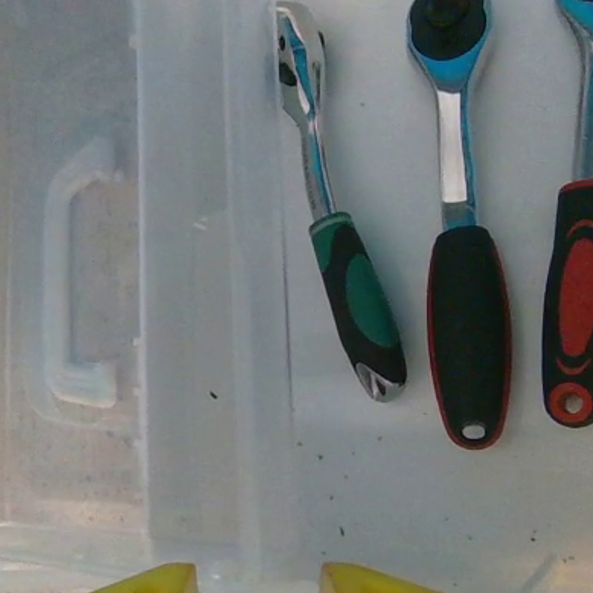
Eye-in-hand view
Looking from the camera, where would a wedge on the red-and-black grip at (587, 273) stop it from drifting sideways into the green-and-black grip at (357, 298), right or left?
left
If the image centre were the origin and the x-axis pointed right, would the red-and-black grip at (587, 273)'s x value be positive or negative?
positive
